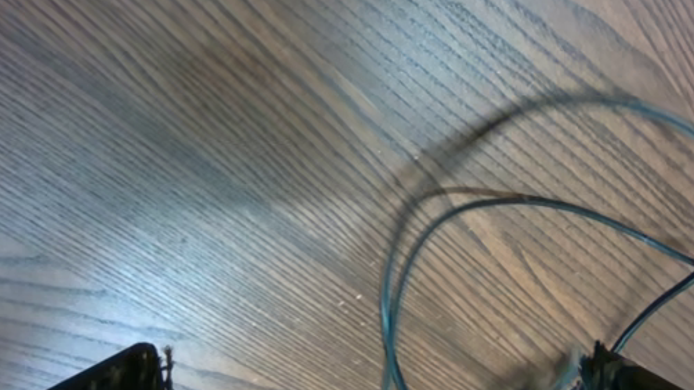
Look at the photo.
How far back from the lens is the surface at <624, 168> in cm? Digits only.
24.8
At what distance from the camera does the surface at <267, 24> appear in cm? Digits only.
20.2
the depth at the surface at <490, 181> in cm? Digits only.
24.2
Let me know the depth of the surface at <541, 78>. Answer in cm. Digits only.
22.4
